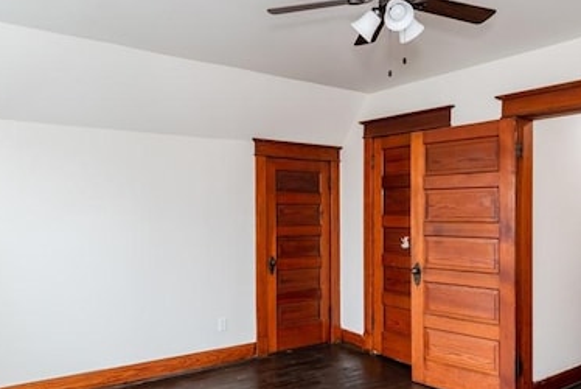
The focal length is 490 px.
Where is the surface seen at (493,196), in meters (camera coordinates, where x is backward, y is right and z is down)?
(-3.66, 1.48, 0.03)

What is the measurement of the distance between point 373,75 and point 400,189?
109 cm

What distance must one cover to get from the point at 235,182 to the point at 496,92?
2374 millimetres

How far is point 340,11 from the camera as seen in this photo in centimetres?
289

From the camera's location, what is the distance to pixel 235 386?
3952 mm

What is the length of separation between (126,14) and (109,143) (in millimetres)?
1409

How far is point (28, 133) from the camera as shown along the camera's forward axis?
3.70 metres

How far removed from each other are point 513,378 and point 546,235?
1111 mm

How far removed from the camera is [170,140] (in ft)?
14.4

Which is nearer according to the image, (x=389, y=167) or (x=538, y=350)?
(x=538, y=350)

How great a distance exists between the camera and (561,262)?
12.9 feet

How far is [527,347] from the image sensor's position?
3.59 metres

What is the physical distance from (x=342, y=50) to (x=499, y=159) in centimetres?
138

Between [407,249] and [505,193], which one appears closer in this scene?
[505,193]

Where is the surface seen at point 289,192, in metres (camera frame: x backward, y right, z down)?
(-5.09, -0.01, -0.01)

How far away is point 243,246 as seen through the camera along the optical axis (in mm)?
4787

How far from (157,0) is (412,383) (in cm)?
339

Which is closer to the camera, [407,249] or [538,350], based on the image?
[538,350]

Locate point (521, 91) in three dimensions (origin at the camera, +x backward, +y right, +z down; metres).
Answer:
(-3.62, 1.64, -0.72)

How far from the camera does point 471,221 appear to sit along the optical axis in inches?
148

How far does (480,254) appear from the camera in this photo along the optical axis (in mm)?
3699
